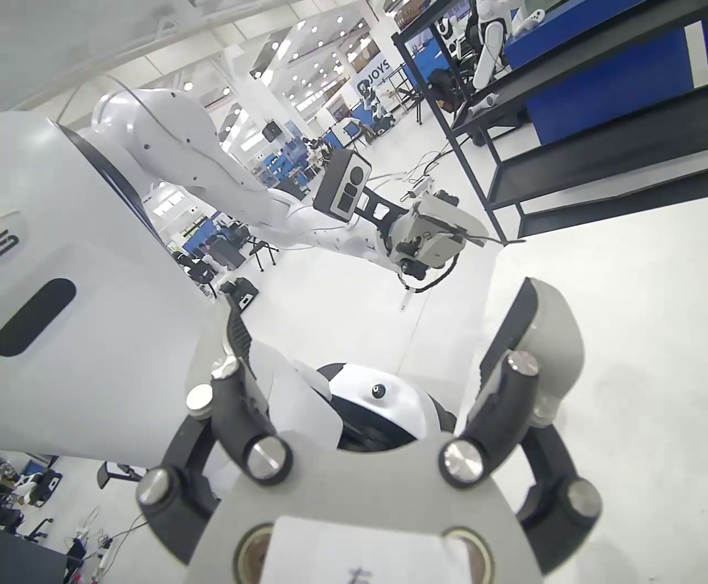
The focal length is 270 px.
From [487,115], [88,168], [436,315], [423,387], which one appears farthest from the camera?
[436,315]

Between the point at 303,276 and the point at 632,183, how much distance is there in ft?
8.57

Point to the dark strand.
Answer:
(495,240)

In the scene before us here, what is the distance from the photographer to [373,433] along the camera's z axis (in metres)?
0.84

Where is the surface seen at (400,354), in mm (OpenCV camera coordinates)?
(213, 387, 1394)

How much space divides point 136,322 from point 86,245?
81 mm

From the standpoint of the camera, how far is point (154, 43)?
3.29 m

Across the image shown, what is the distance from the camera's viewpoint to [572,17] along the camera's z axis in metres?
0.96

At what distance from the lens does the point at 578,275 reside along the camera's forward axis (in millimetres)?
361

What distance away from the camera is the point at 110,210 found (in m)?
0.23

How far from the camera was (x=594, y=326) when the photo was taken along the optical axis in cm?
30.8

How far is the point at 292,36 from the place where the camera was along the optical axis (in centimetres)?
479.4

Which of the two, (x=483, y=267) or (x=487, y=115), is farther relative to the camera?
(x=483, y=267)

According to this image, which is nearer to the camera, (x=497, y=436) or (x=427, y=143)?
(x=497, y=436)

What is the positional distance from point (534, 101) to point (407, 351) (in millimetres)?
1325

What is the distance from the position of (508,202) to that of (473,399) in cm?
101.2

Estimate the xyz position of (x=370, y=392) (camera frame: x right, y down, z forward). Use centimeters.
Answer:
(3.5, 36.6, 86.8)

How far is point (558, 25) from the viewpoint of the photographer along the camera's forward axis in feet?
3.30
